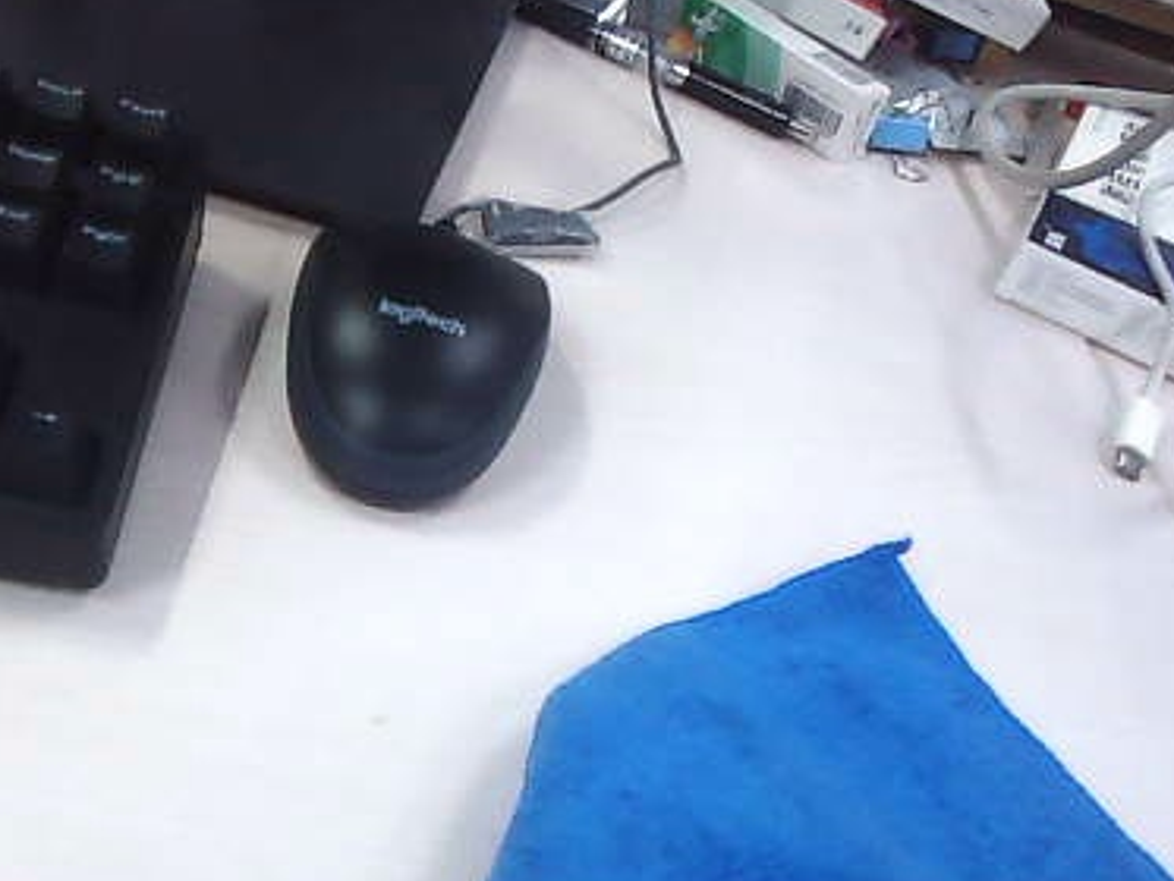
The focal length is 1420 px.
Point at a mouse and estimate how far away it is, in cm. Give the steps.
Pixel: (417, 328)
Endpoints: (290, 325), (523, 403)
Apparent size = sqrt((523 - 290)^2 + (403 - 325)^2) = 246 px
Actual size ≈ 5.6 cm
Depth = focal length * actual size / apparent size = 1420 * 5.6 / 246 = 32.3 cm
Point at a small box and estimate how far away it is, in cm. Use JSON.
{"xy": [738, 36], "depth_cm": 55.8}
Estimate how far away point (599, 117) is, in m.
0.522
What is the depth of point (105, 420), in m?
0.284
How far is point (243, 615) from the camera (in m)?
0.288
